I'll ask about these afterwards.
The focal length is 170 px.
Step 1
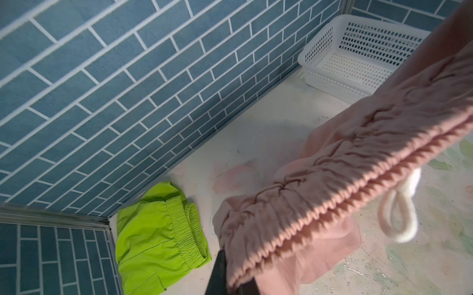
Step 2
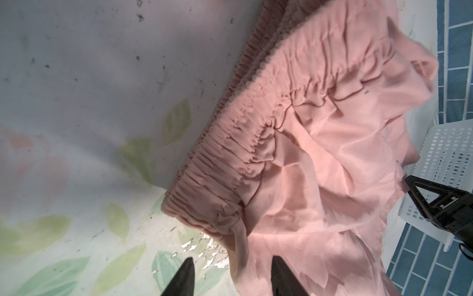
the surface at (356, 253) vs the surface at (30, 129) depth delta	14.9 centimeters
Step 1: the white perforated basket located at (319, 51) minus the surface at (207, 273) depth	15.3 centimeters
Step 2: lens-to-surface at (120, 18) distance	9.6 centimeters
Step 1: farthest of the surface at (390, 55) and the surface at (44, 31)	the surface at (390, 55)
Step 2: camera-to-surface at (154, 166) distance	11.4 centimeters
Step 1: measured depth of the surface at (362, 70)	61.8 centimeters
